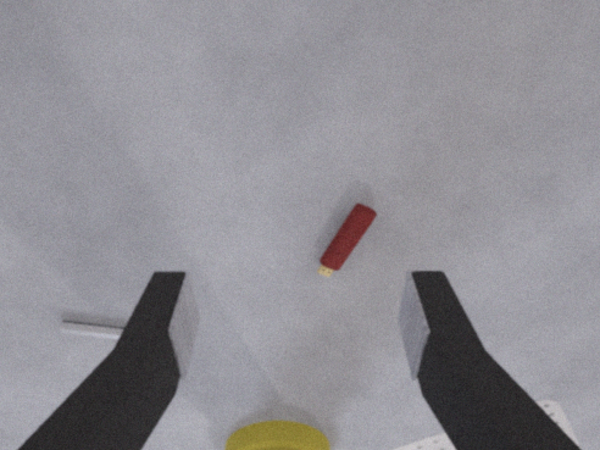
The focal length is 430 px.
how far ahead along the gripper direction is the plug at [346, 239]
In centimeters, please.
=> approximately 9.5 centimeters
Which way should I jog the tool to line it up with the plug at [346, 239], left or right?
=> right
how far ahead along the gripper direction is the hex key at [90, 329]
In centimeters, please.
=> approximately 9.3 centimeters
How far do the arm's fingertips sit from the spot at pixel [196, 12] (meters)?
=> approximately 0.120 meters
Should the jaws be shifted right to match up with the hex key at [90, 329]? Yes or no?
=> no
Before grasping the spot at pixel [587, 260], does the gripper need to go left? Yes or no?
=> no
